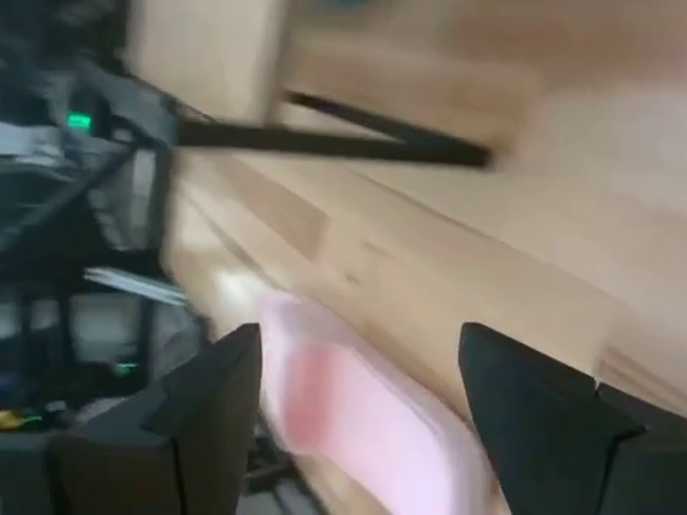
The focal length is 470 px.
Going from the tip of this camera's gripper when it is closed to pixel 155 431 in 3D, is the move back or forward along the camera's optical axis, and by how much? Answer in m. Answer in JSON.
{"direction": "back", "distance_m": 0.053}

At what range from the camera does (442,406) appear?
291mm

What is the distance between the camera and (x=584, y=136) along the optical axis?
0.223 metres

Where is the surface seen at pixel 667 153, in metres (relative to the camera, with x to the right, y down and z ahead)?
(0.132, -0.042, 0.197)

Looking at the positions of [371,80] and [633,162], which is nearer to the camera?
[633,162]

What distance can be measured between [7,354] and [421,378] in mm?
775

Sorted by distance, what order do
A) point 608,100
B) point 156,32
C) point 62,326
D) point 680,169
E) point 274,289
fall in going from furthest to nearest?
point 62,326 > point 274,289 > point 156,32 > point 608,100 > point 680,169

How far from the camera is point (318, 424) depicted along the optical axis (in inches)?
14.34

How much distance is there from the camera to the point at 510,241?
0.254m

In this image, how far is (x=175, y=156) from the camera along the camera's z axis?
69.0cm

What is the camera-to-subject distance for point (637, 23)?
205 mm

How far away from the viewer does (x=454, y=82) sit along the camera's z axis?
0.281 metres

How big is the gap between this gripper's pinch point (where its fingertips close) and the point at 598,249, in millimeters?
157

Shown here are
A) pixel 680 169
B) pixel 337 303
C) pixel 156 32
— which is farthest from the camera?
pixel 337 303

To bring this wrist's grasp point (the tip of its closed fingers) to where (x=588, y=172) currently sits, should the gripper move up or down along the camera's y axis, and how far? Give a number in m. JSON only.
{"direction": "up", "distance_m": 0.058}

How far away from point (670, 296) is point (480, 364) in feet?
0.478

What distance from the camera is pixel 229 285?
21.47 inches

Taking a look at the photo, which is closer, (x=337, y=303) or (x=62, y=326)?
(x=337, y=303)

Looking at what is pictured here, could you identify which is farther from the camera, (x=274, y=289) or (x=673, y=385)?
(x=274, y=289)

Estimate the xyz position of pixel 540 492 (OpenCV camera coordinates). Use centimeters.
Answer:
(3.2, 3.8, 7.7)

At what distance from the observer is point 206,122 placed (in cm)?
16.5

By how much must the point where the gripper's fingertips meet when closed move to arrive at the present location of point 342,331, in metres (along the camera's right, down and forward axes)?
(-0.005, 0.039, 0.258)

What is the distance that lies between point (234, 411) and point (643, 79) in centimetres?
21.6

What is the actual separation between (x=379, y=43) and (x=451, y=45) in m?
0.067

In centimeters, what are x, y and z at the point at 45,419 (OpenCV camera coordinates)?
(-47.3, 25.8, 70.6)

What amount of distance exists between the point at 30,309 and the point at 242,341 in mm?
874

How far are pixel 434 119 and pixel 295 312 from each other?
0.182 meters
